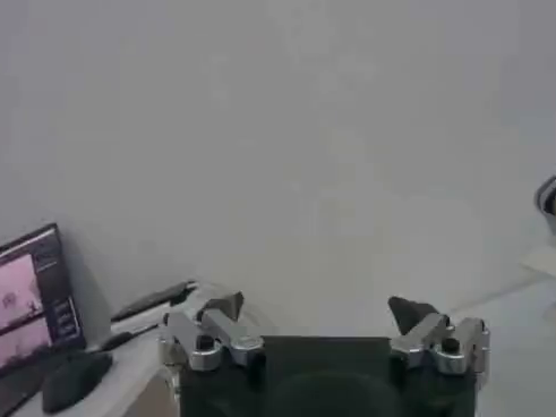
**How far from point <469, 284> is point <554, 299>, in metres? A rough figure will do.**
Approximately 0.13 m.

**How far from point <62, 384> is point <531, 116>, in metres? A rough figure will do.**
Approximately 0.77 m.

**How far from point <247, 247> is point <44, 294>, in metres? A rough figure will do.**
Approximately 0.41 m.

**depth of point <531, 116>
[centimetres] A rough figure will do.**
It's 57 cm away.

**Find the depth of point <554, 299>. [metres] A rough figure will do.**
About 0.55 m from the camera.

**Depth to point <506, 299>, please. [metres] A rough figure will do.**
I'd say 0.61 m.

